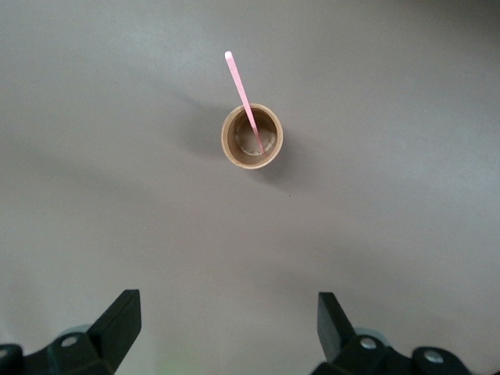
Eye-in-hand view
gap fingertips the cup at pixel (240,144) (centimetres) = 37.1
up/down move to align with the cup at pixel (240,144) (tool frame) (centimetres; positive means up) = 9.3
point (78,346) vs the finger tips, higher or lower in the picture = lower
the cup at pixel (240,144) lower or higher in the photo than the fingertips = higher
